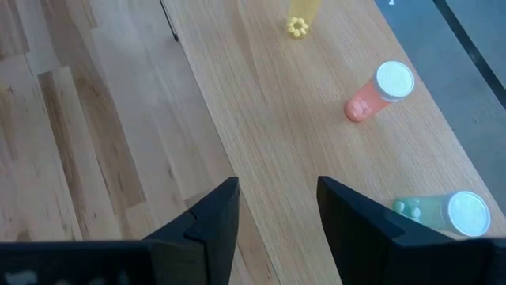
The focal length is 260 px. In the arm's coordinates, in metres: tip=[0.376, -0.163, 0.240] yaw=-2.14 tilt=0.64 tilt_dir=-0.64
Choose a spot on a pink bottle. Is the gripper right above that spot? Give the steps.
Pink bottle: pixel (390, 85)
Going straight down, the gripper lands at: (264, 201)
Error right in the image ≈ 0.079 m
Error up in the image ≈ 0.072 m
Image right, in the arm's axes = (cos(yaw), sin(yaw)) = (cos(-2.14), sin(-2.14)) = (-0.539, -0.842)
Image up, in the arm's axes = (-sin(yaw), cos(yaw)) = (0.842, -0.539)
Move = error right × image right + error up × image up = 0.079 × (-0.539, -0.842) + 0.072 × (0.842, -0.539) = (0.018, -0.105) m
Target = tip + move = (0.376, -0.163) + (0.018, -0.105) = (0.394, -0.268) m
Distance to move = √(0.018² + (-0.105)²) = 0.107 m
Lined up (within 0.02 m)? 0.107 ≥ 0.02, so no
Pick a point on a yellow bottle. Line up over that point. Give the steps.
Yellow bottle: pixel (297, 24)
Going straight down, the gripper lands at: (264, 201)
Error right in the image ≈ 0.029 m
Error up in the image ≈ 0.159 m
Image right, in the arm's axes = (cos(yaw), sin(yaw)) = (cos(-2.14), sin(-2.14)) = (-0.539, -0.842)
Image up, in the arm's axes = (-sin(yaw), cos(yaw)) = (0.842, -0.539)
Move = error right × image right + error up × image up = 0.029 × (-0.539, -0.842) + 0.159 × (0.842, -0.539) = (0.118, -0.110) m
Target = tip + move = (0.376, -0.163) + (0.118, -0.110) = (0.494, -0.273) m
Distance to move = √(0.118² + (-0.110)²) = 0.161 m
Lined up before the move (within 0.02 m)? 0.161 ≥ 0.02, so no
